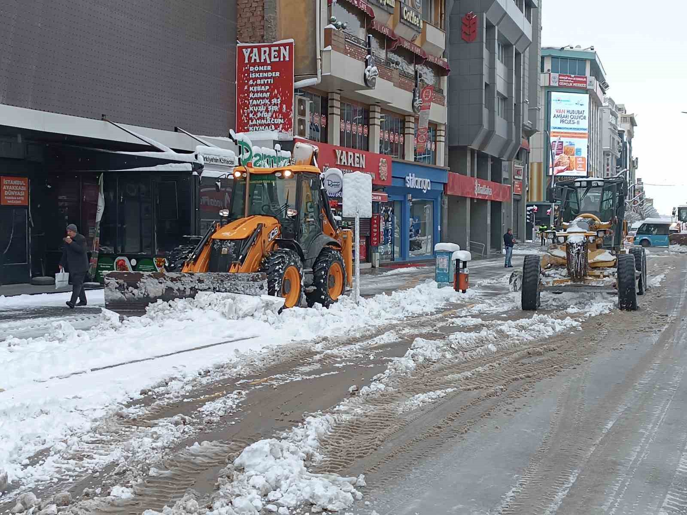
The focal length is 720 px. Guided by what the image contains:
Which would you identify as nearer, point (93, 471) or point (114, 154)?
point (93, 471)

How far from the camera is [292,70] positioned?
73.7 feet

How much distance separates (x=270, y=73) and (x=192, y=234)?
7.72 meters

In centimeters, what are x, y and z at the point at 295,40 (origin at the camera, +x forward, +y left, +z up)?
(2377, 159, 712)

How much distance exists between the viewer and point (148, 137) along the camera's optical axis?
18.7 m

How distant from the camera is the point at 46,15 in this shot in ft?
53.9

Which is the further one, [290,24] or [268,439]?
[290,24]

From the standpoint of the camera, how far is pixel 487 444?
5.57m

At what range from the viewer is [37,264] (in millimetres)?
18984

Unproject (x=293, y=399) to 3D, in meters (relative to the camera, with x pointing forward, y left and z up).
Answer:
(6.86, 0.47, -1.35)

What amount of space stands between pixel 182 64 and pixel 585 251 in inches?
498

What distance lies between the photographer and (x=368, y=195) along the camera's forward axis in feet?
46.5

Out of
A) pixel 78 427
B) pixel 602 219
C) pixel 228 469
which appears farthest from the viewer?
pixel 602 219

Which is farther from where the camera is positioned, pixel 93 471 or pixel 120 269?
pixel 120 269

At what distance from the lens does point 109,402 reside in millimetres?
6582

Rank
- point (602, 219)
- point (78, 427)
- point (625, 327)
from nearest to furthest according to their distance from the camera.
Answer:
point (78, 427) < point (625, 327) < point (602, 219)

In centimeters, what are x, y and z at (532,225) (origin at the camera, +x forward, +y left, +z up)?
(7144, -1862, 311)

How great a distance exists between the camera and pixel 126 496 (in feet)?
14.6

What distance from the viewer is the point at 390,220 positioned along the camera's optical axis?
109 ft

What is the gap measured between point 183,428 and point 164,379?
1.68 metres

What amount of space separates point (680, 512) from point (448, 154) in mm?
38891

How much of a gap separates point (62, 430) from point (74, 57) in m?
13.6

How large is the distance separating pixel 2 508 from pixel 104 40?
52.4 ft
